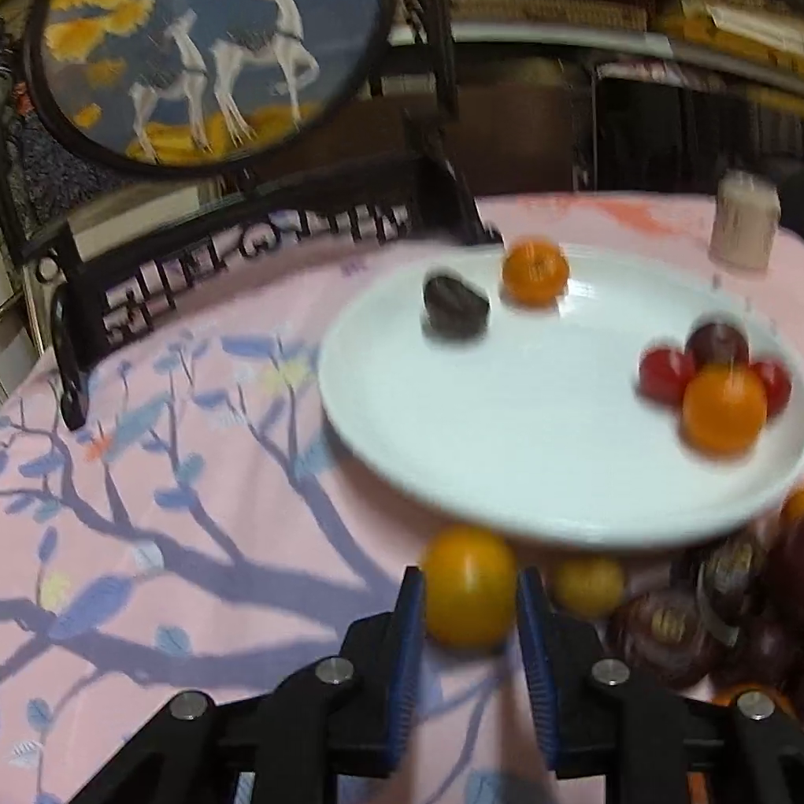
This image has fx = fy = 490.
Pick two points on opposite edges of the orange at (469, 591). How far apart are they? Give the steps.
Physical size ≈ 3.9 cm
Opposite edges: (469, 527), (469, 650)
Size in pixels = 650 − 527 = 123 px
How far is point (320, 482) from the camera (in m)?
0.213
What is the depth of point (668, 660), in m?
0.133
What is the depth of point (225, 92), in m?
0.258
